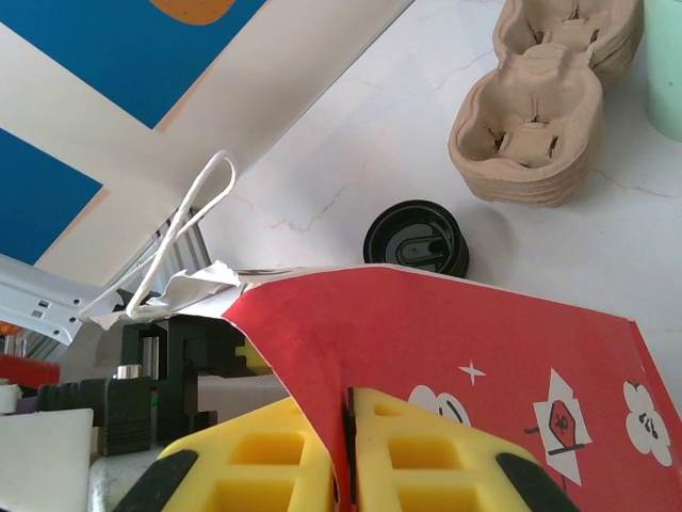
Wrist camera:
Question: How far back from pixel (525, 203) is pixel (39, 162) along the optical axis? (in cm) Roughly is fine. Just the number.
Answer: 28

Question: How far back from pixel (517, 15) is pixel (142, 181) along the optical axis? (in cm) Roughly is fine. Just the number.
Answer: 34

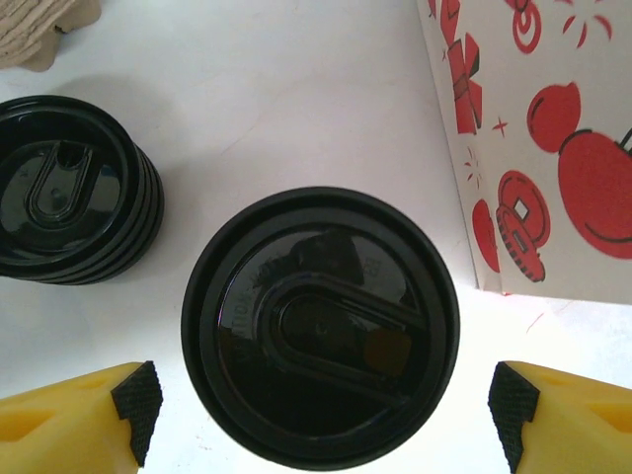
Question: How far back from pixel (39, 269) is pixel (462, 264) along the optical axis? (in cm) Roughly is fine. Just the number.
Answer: 6

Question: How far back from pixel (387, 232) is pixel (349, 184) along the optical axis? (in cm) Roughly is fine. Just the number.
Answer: 12

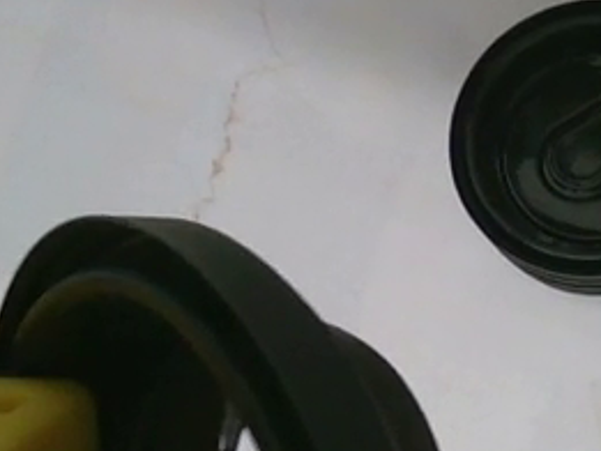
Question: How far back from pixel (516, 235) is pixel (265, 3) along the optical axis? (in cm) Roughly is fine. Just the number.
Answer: 14

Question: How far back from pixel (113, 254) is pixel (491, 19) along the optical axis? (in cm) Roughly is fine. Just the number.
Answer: 27

